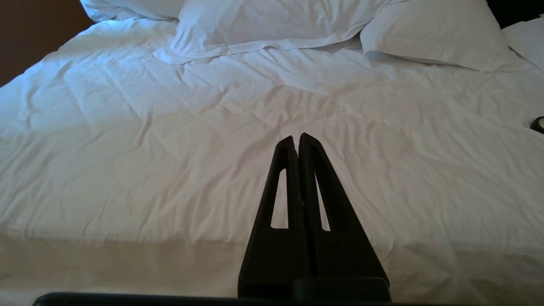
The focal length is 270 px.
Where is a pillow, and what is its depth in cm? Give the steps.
Position in the image: (427, 31)
Edge pixels: (373, 19), (503, 38)
Span in pixels = √((503 − 373)² + (38 − 19)²) = 131 px
Actual span ≈ 37.8 cm
Depth = focal length × actual span ÷ span in pixels = 270 × 37.8 ÷ 131 = 77.9 cm
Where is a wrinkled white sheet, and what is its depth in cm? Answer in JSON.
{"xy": [140, 136], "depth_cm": 60.2}
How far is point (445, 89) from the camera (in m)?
0.71
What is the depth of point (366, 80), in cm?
75.6
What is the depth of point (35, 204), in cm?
49.1
